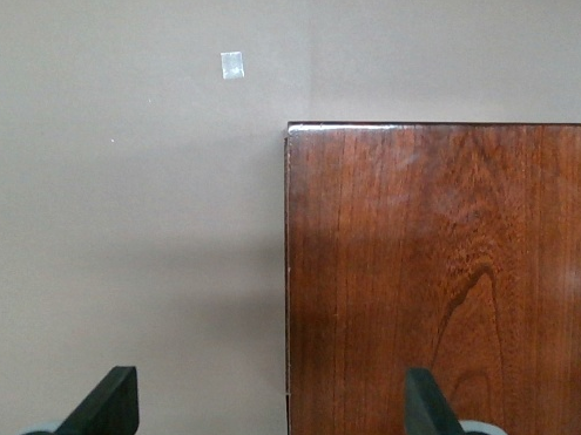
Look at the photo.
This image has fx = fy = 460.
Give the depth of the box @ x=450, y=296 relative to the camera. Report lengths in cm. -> 36.2 cm.
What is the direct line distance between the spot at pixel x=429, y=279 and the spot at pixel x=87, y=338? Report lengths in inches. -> 16.9 in.
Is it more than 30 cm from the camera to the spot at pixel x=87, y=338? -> Yes.
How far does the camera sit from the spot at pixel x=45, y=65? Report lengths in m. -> 0.517 m.
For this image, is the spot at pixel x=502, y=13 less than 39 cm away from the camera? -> No.
